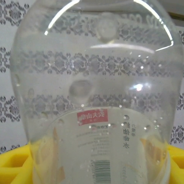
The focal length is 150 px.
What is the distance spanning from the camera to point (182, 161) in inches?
2.72

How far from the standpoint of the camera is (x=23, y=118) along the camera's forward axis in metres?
0.410

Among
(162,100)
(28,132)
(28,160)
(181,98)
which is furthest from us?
(181,98)

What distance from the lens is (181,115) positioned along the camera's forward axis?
0.600 metres

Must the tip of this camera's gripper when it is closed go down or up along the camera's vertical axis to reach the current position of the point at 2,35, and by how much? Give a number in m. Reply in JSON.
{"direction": "up", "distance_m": 0.190}

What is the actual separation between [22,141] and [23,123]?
4.9 centimetres

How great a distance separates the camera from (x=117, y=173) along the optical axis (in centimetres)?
6.4

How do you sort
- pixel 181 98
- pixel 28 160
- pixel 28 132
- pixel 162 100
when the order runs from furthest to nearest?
pixel 181 98
pixel 162 100
pixel 28 132
pixel 28 160

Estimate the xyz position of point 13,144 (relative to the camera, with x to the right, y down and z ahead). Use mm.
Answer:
(-214, 143, 419)

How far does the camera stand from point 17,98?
1.374ft

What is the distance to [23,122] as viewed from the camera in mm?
419

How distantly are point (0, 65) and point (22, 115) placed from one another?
150mm

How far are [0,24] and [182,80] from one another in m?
0.673

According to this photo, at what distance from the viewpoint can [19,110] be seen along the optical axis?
42.3cm

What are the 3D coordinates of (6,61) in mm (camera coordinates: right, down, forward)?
(-237, -84, 426)

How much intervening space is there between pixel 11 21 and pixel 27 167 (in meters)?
0.482

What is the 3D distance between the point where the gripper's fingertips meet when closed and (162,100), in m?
0.459

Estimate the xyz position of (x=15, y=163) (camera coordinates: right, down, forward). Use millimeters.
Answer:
(-37, 35, 75)

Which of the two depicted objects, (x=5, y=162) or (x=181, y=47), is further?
(x=181, y=47)

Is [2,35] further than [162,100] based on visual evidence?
No

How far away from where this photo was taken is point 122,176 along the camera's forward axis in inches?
2.51

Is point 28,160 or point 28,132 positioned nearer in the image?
point 28,160

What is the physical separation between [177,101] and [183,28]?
0.319m

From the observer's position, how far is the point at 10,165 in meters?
0.073

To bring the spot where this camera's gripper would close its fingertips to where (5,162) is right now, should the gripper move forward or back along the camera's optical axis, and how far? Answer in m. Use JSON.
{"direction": "back", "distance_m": 0.024}

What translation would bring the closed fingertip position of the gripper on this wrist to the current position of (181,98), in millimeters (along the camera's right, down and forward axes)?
(365, -10, 511)
